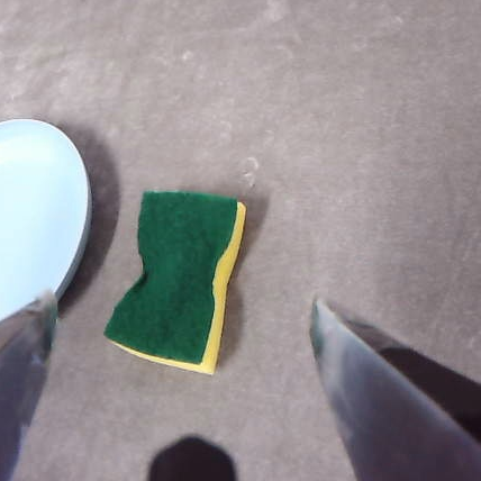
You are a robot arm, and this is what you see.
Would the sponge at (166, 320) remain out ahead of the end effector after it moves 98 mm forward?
Yes.
